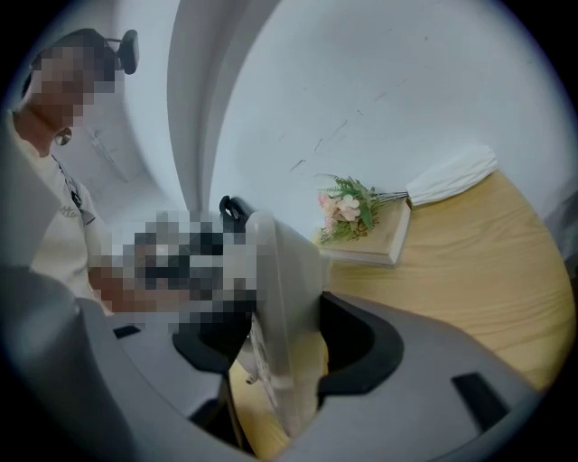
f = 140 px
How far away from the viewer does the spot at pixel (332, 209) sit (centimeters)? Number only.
28.2
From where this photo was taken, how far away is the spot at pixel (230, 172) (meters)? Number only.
0.685
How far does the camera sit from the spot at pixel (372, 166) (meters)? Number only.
0.298
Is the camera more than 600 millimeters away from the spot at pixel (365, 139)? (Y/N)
N
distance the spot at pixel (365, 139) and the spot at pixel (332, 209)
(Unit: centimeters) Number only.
19.3
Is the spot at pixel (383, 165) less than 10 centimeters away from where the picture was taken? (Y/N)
N
